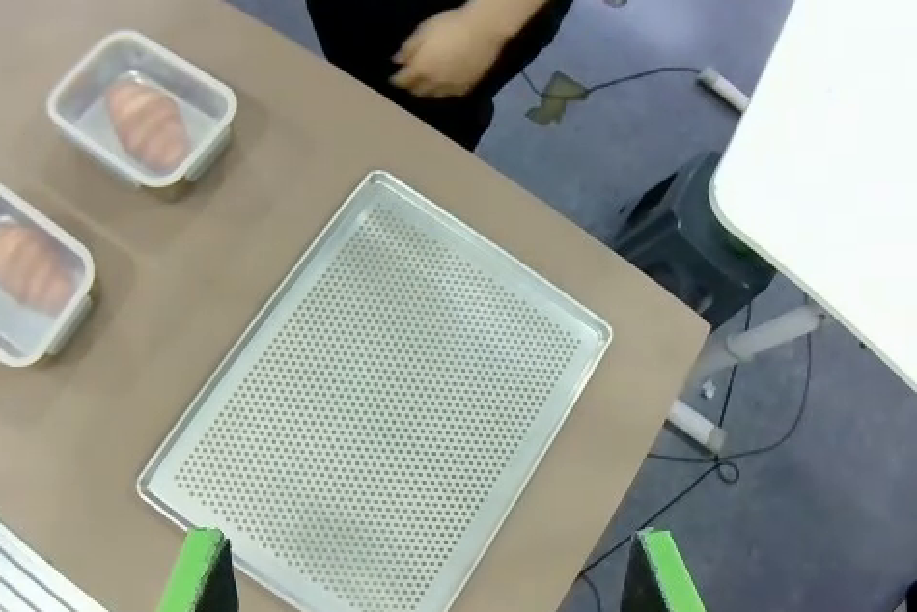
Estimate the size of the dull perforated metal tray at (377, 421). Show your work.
Actual span ~ 40.5 cm
Edge pixels: (266, 584), (495, 247)
Span in the image = sqrt((495 - 266)**2 + (584 - 247)**2) = 407 px
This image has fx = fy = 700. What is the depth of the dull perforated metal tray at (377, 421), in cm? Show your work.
Depth = focal length * actual span / span in the image = 700 * 40.5 / 407 = 69.7 cm
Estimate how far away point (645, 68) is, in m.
1.915
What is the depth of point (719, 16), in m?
2.030
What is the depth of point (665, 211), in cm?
134.9
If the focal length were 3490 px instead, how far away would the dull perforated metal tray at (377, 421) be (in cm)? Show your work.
Depth = focal length * actual span / span in the image = 3490 * 40.5 / 407 = 347.3 cm
